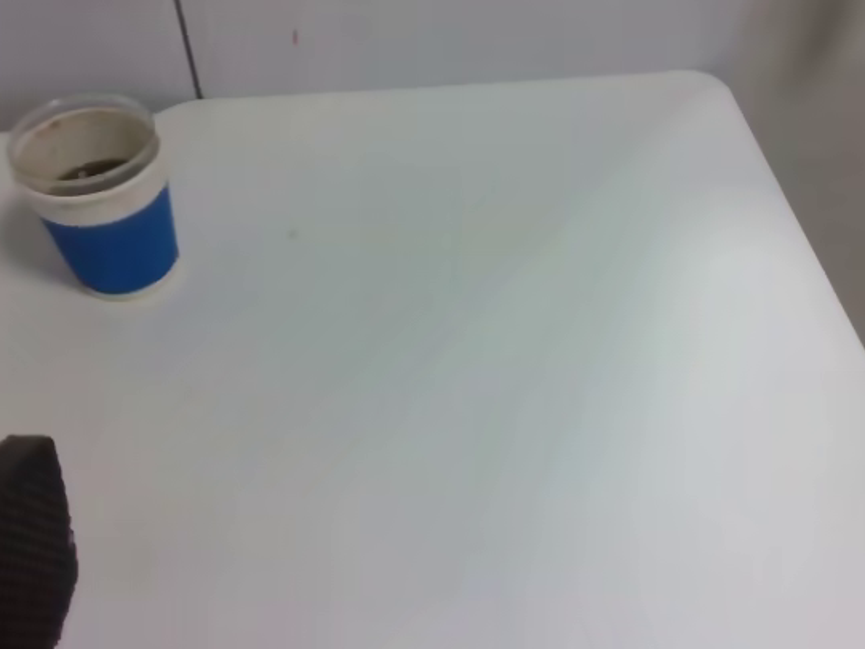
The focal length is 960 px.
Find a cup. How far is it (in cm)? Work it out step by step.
Pixel: (83, 154)
Opposite edges: (69, 98), (126, 297)
Apparent size = sqrt((126 - 69)^2 + (297 - 98)^2) = 207 px
Real size ≈ 11.2 cm
Distance from the camera = focal length * real size / apparent size = 960 * 11.2 / 207 = 51.9 cm
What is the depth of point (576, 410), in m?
0.492
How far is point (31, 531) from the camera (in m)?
0.103
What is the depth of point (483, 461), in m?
0.469
